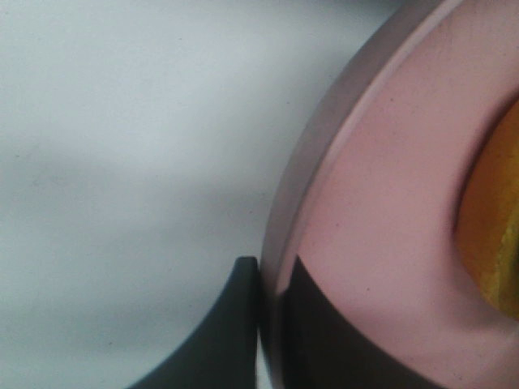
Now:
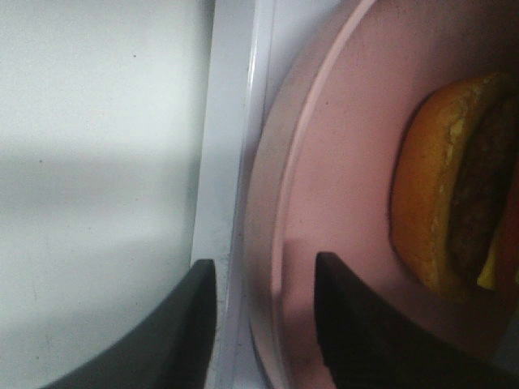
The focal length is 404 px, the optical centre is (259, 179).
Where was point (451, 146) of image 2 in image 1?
out of view
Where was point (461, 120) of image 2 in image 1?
out of view
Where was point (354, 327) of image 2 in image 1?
on the gripper
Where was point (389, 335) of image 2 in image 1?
on the gripper
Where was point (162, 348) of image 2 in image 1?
on the gripper
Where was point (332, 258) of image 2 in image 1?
on the gripper
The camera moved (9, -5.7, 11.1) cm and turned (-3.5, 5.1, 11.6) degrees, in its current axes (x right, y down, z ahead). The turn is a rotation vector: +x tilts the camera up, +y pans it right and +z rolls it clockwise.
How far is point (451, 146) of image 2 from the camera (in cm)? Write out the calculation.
In image 1: out of view, so can't triangulate
Depth by eye ≈ 17.3 cm
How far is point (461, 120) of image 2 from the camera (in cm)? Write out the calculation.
In image 1: out of view, so can't triangulate
Depth by eye ≈ 17.6 cm
